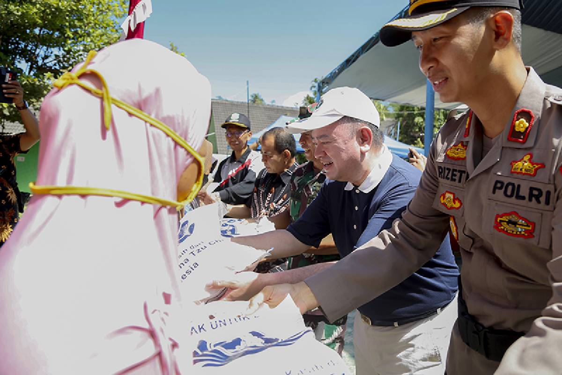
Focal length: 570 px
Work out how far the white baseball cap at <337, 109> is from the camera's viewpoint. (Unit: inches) About 65.1 inches.
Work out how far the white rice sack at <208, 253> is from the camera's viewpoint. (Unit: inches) About 48.9 inches.
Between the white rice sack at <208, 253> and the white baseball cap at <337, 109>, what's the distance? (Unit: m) About 0.642 metres.
